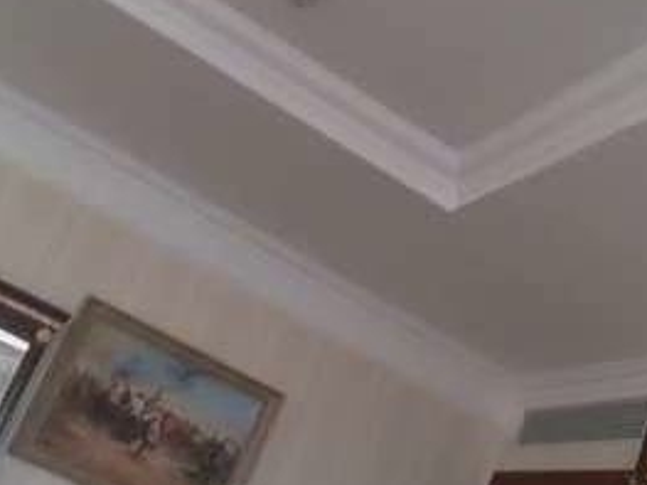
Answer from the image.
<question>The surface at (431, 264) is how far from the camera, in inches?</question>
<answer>128.2 in, roughly.</answer>
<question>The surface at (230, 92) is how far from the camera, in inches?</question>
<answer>109.4 in, roughly.</answer>
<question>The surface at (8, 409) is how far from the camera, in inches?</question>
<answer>123.6 in, roughly.</answer>
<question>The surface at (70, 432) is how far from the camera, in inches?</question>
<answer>126.9 in, roughly.</answer>
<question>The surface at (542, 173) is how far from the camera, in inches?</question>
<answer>98.3 in, roughly.</answer>
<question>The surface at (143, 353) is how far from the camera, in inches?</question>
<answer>133.1 in, roughly.</answer>
